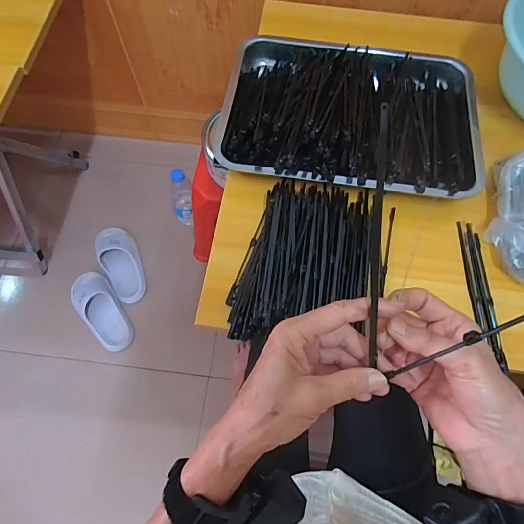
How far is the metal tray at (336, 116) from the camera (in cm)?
49.6
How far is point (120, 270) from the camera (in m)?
0.92
